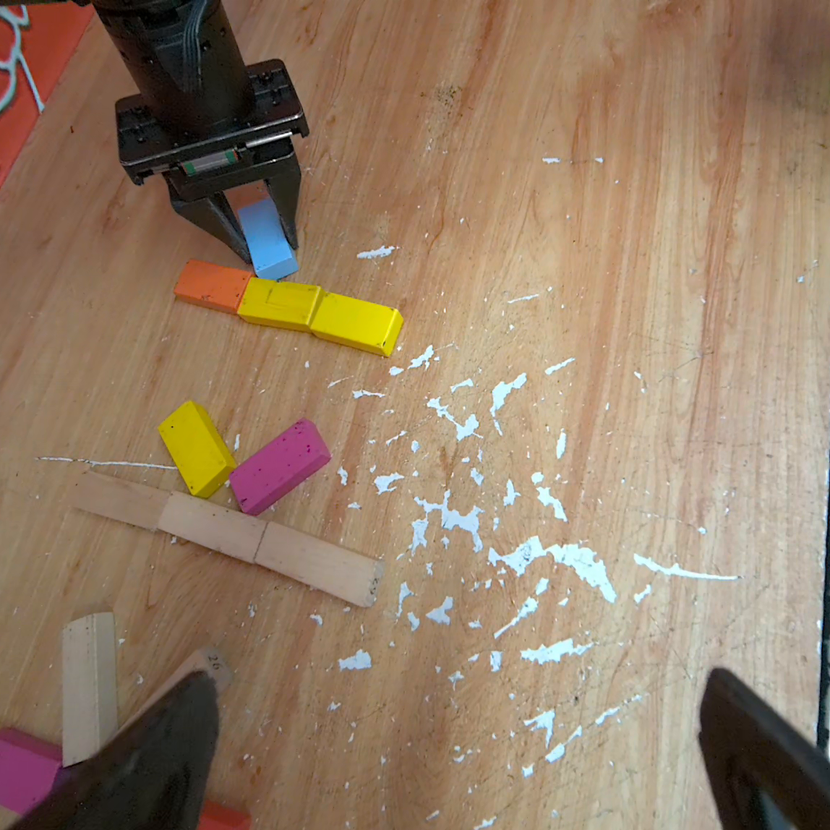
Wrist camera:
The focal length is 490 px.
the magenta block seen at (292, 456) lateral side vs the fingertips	left
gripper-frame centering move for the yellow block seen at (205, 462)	16.6 centimeters to the left, 8.0 centimeters down
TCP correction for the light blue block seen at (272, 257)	13.4 centimeters to the left, 2.7 centimeters up
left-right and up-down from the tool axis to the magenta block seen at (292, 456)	10.4 centimeters to the left, 7.0 centimeters down
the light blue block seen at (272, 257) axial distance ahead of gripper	30.3 centimeters
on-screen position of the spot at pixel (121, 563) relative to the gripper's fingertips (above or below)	above
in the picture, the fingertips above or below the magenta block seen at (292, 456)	below
